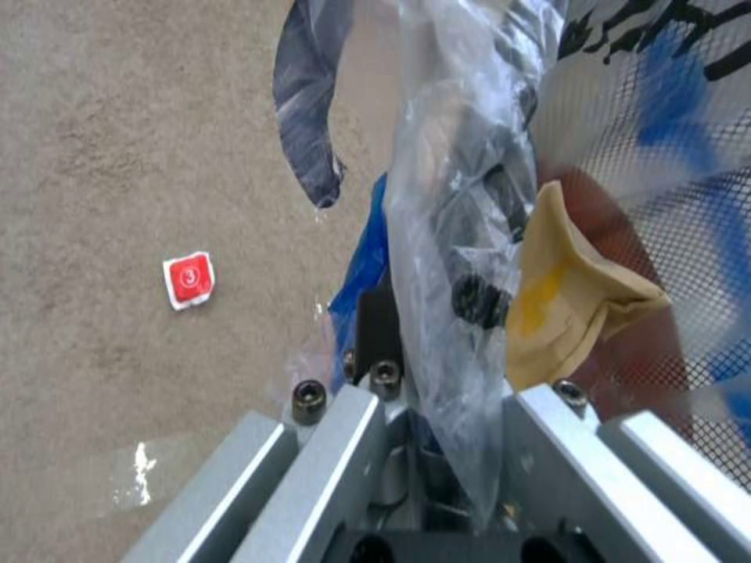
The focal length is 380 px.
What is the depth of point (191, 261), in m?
0.414
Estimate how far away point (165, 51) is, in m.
0.486
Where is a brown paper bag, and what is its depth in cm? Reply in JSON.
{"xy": [572, 296], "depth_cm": 18.2}
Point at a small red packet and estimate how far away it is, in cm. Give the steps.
Pixel: (189, 280)
Edges: (166, 287), (214, 274)
Size in pixels = √((214 − 166)² + (287 − 274)²) = 50 px
Actual size ≈ 5.0 cm
Depth = focal length × actual size ÷ size in pixels = 380 × 5.0 ÷ 50 = 38.0 cm
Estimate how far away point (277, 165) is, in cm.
48.6
